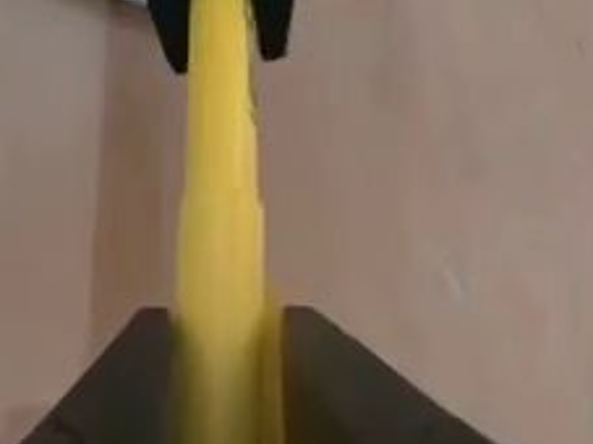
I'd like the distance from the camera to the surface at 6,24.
19.5 cm
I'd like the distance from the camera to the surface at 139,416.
7.4 cm
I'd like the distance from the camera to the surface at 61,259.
16.6 cm
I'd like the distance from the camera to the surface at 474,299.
17.6 cm
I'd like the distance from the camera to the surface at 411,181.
18.9 cm
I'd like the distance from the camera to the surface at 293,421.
8.6 cm
